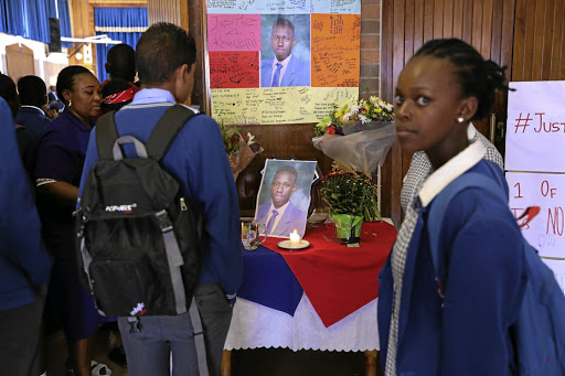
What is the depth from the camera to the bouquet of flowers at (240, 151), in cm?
257.2
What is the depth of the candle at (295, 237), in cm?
226.8
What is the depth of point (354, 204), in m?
2.354
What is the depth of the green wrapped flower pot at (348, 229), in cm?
225.8
